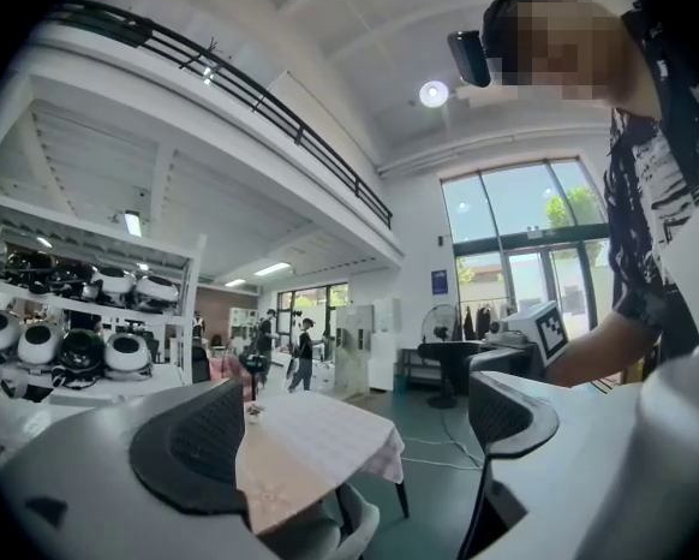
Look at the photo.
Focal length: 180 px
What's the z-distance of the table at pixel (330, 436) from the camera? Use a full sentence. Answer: The scene depth at the table at pixel (330, 436) is 0.57 m.
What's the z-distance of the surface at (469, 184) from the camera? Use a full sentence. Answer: The scene depth at the surface at (469, 184) is 3.58 m.
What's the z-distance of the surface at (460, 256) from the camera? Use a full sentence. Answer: The scene depth at the surface at (460, 256) is 3.44 m.
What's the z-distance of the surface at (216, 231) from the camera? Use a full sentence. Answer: The scene depth at the surface at (216, 231) is 2.83 m.
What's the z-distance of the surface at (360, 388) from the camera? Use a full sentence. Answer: The scene depth at the surface at (360, 388) is 3.37 m.
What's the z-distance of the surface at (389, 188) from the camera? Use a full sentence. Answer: The scene depth at the surface at (389, 188) is 4.56 m.
